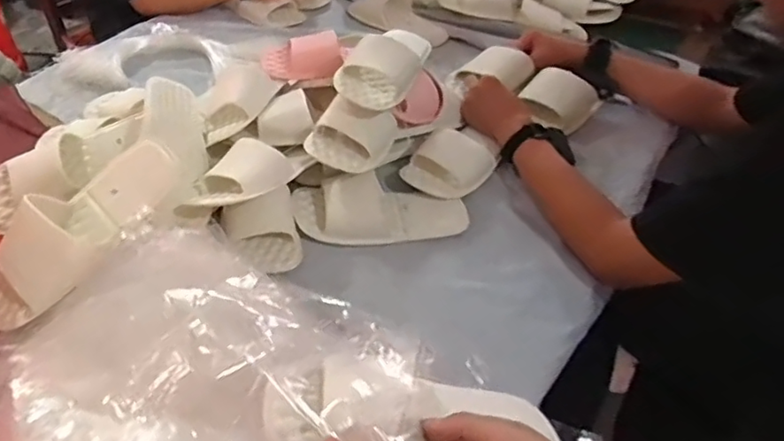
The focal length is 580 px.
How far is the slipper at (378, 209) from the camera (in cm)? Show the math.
Edges: (295, 218), (461, 201)
Physical size parallel to the image plane ≈ 22.5 cm
Size in pixels = √((461 - 295)² + (218 - 201)²) = 167 px
Distance = focal length · physical size / size in pixels = 580 · 22.5 / 167 = 78.1 cm
